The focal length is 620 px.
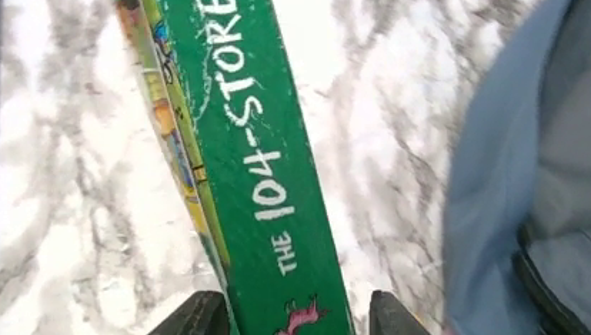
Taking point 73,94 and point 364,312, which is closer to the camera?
point 364,312

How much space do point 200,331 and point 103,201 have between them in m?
0.350

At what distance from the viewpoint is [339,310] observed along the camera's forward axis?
0.407ft

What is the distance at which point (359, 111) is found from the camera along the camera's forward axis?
43.4 cm

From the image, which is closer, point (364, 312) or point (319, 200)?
point (319, 200)

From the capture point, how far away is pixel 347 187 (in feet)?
1.366

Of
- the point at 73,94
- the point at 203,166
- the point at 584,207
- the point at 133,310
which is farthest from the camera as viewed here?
the point at 73,94

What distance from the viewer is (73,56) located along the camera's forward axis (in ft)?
1.602

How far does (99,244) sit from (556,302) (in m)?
0.296

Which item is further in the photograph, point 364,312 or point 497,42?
point 497,42

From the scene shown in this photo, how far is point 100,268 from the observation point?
423mm

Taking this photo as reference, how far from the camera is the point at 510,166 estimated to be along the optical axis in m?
0.323

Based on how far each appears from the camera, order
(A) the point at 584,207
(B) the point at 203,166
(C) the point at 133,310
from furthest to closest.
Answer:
(C) the point at 133,310, (A) the point at 584,207, (B) the point at 203,166

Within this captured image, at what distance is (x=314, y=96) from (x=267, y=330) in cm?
33.3

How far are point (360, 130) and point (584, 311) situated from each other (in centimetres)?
19.3

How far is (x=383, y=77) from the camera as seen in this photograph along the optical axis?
0.441m

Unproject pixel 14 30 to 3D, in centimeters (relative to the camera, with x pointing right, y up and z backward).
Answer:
(-22.1, 10.7, -50.6)

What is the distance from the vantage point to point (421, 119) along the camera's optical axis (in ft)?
1.396

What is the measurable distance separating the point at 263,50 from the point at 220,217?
3.3cm

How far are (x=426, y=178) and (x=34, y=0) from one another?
0.342 meters

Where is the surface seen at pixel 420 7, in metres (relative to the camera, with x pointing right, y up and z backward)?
(0.091, 0.115, -0.457)

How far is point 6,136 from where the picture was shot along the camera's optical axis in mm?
472

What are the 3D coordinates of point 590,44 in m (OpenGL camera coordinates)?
(0.170, 0.070, -0.356)
